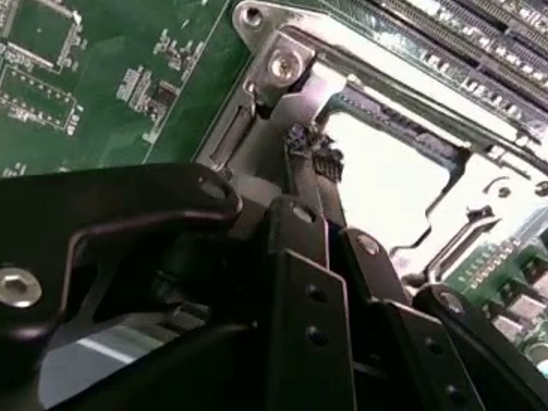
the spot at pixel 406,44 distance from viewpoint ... 14.7cm
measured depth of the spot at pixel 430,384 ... 8.4cm
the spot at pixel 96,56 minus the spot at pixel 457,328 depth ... 3.9cm
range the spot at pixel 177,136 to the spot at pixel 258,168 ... 2.4cm
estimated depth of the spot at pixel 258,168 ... 16.1cm
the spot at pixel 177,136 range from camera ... 16.4cm
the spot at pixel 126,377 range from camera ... 7.2cm
